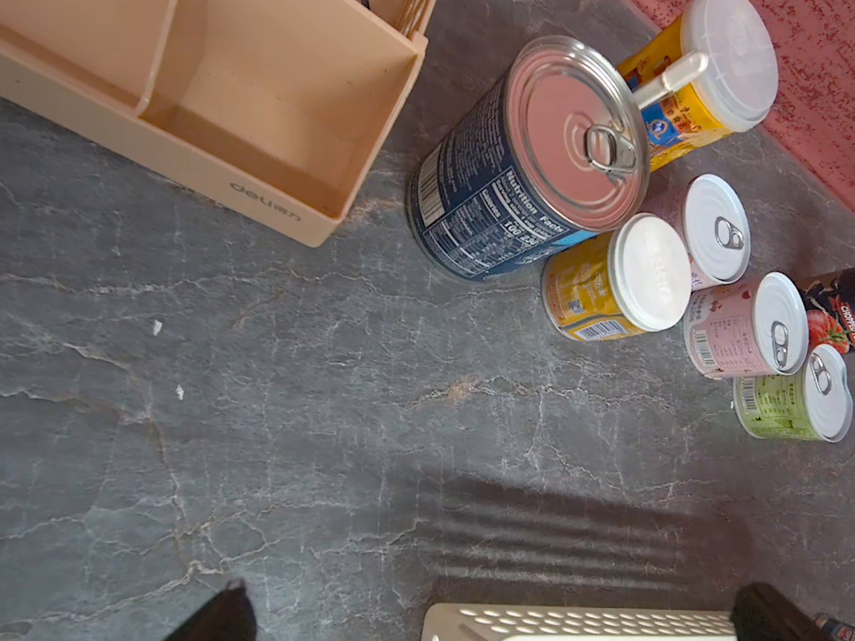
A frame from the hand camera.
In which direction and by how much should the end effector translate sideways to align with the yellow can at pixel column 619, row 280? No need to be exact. 3 inches right
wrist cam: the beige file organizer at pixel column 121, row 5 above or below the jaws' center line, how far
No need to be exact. 4 inches up
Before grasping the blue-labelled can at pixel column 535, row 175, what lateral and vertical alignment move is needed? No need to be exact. 1 inch right, 2 inches up
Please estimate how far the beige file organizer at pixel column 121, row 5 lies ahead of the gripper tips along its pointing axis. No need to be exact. 7 inches
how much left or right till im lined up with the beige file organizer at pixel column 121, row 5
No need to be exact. 6 inches left
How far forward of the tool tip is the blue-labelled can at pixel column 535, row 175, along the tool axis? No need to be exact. 6 inches
